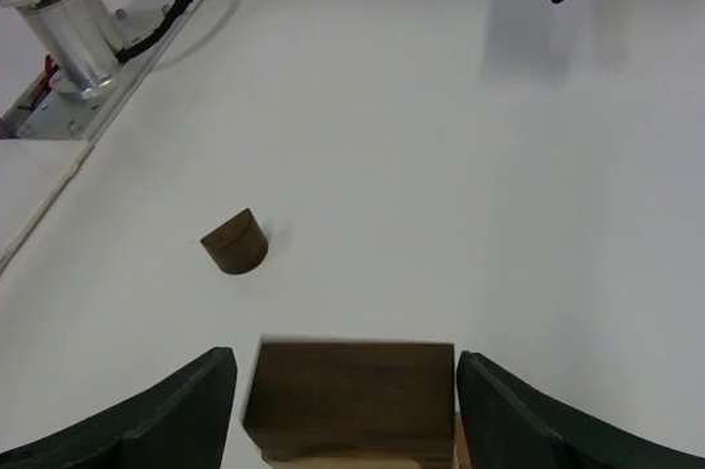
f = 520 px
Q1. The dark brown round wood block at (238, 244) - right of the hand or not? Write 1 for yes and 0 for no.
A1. 0

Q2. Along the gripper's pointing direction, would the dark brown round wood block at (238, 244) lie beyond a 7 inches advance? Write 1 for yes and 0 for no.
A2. 0

